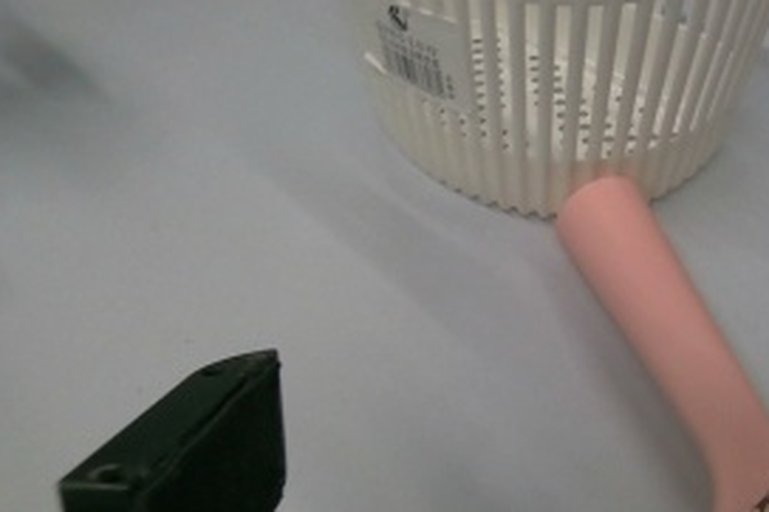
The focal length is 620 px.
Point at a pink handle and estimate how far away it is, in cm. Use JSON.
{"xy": [612, 239], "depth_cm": 18.2}
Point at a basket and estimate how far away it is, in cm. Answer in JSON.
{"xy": [541, 91], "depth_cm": 17.3}
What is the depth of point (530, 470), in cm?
17.2
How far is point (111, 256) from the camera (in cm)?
23.2
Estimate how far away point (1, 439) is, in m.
0.192
